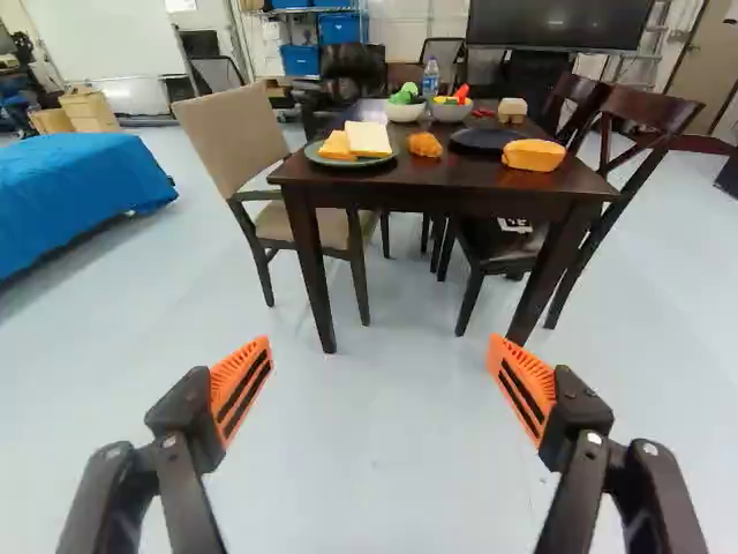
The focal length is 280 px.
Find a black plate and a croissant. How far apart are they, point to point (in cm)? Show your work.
Black plate: at (484, 141), depth ≈ 85.3 cm
Croissant: at (426, 146), depth ≈ 74.3 cm
Gap in the image plane ≈ 21.5 cm
Depth gap = 85.3 - 74.3 = 11.0 cm
Distance = sqrt(gap in the image plane^2 + depth gap^2) = sqrt(21.5^2 + 11.0^2) = 24.2 cm
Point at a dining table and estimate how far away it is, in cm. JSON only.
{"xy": [398, 178], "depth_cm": 63.8}
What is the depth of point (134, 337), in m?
1.218
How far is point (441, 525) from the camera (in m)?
0.728
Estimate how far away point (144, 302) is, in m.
1.387
